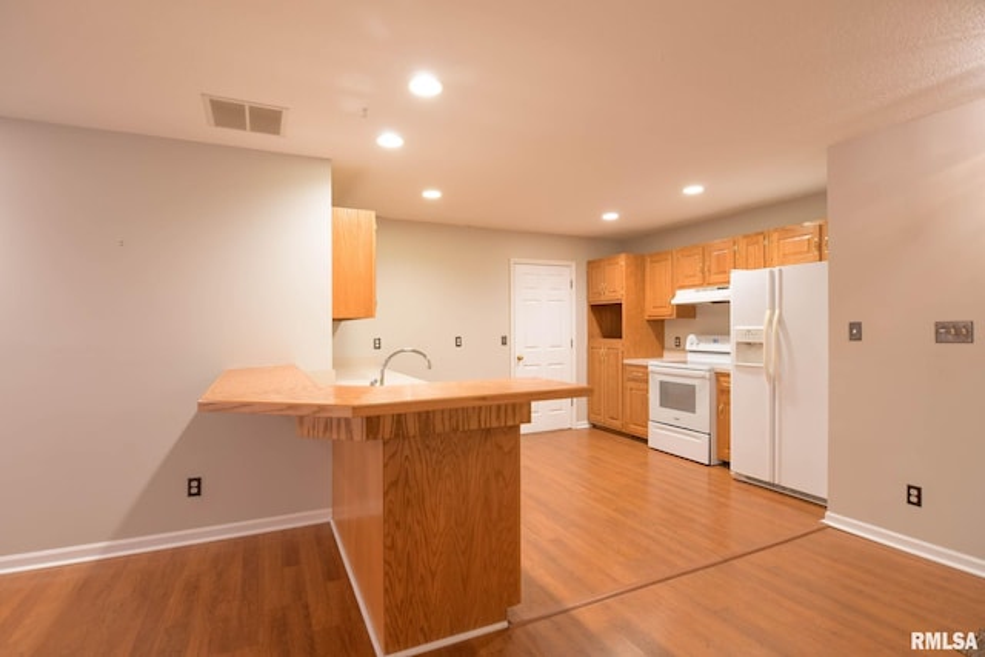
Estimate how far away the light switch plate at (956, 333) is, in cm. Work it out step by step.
Opposite edges: (934, 332), (974, 332)
Real size ~ 21.3 cm
Apparent size = 974 - 934 = 40 px
Focal length ~ 470 px
Depth = focal length * real size / apparent size = 470 * 21.3 / 40 = 250.3 cm
